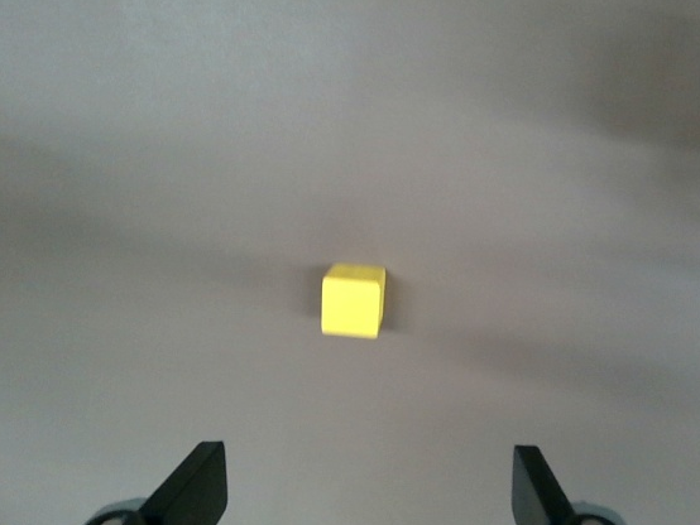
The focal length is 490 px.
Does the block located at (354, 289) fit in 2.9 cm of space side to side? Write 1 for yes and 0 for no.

0

